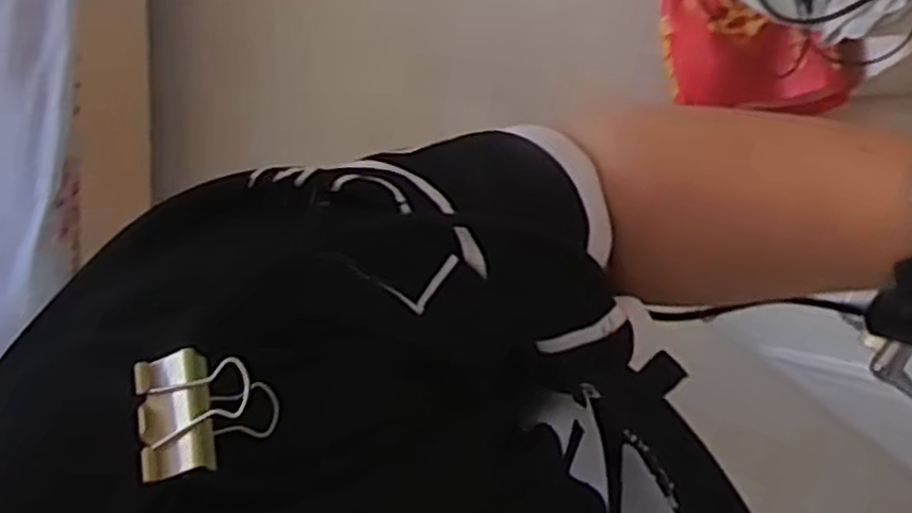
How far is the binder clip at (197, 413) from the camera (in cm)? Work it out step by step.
Edge pixels: (137, 415), (279, 415)
Real size ≈ 3.8 cm
Size in the image = 279 - 137 = 142 px
Focal length ≈ 830 px
Depth = focal length · real size / size in the image = 830 · 3.8 / 142 = 22.2 cm
